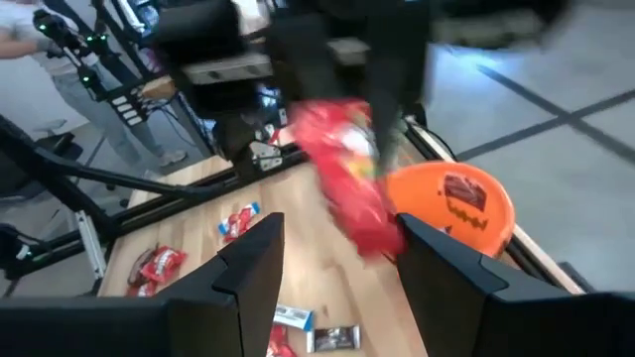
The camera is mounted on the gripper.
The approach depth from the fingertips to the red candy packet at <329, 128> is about 0.018m.
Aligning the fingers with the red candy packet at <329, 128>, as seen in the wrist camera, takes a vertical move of 0.031m up.
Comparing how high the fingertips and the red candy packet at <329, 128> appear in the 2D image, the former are lower.
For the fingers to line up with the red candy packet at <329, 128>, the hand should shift 0.006m left.
